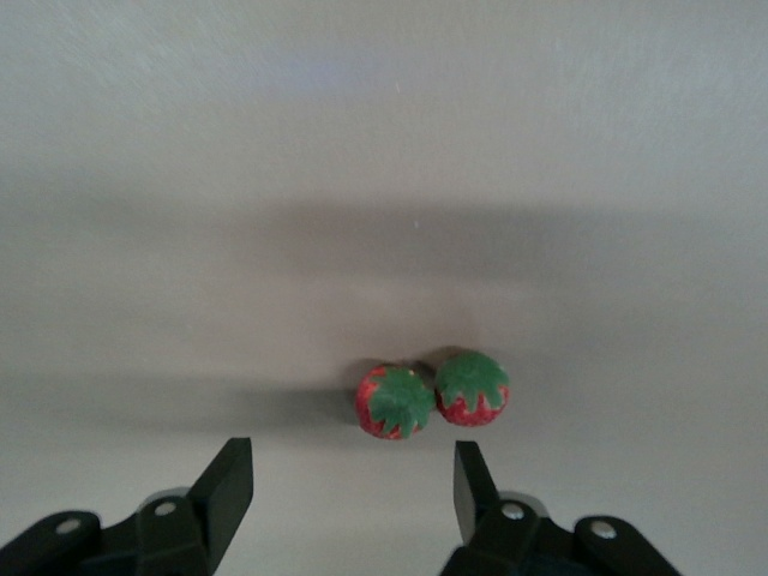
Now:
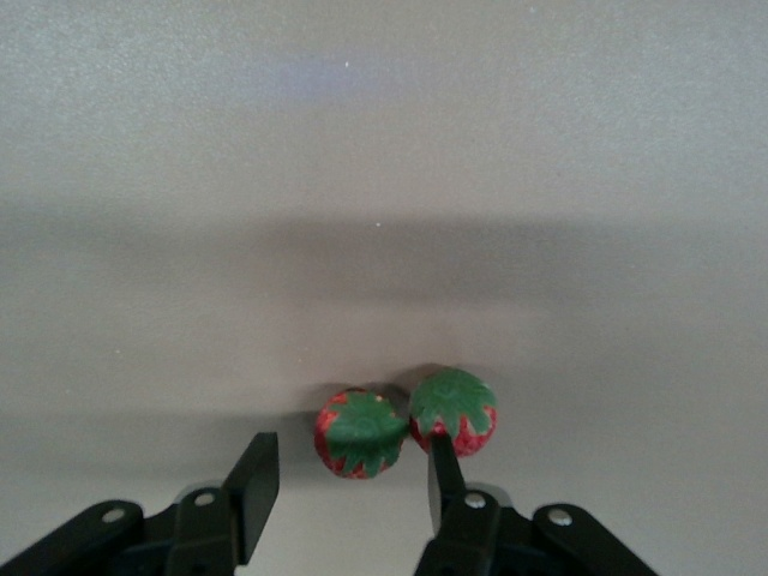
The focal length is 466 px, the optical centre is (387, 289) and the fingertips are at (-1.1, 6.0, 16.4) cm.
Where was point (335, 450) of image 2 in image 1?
[375, 414]
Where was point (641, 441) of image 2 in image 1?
[634, 418]
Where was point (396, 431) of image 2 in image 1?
[426, 400]
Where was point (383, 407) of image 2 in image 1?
[415, 380]
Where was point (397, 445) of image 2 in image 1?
[427, 412]
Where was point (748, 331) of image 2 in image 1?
[736, 317]
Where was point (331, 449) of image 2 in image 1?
[372, 413]
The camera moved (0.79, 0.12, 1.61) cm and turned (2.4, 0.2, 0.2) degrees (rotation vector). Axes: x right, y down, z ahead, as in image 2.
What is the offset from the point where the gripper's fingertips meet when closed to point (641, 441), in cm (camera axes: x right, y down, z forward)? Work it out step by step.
In image 1: (634, 418)
Lens distortion: small, but the point shifts too little to triangulate reliably
Estimated depth: about 18.9 cm
Right of the camera = (x - centre x) * depth / focal length = (641 - 387) * 18.9 / 466 = 10.3 cm
Down from the camera = (y - centre y) * depth / focal length = (441 - 289) * 18.9 / 466 = 6.2 cm
From the fingertips = (right, down, depth) - fingertips = (10.3, 6.2, 18.9) - (-1.1, 6.0, 16.4) = (11.4, 0.2, 2.5) cm
Between the fingers? no
